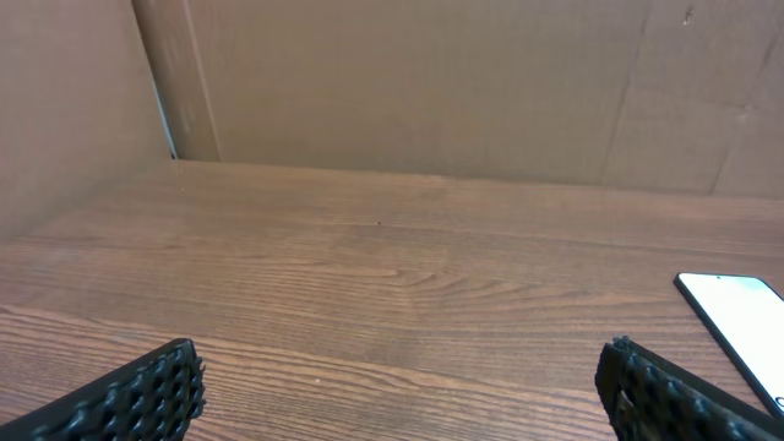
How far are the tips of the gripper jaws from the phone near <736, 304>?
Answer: Around 0.384 metres to the phone near <736, 304>.
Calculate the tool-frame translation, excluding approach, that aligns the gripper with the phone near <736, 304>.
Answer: Move 0.295 metres to the right and 0.140 metres down.
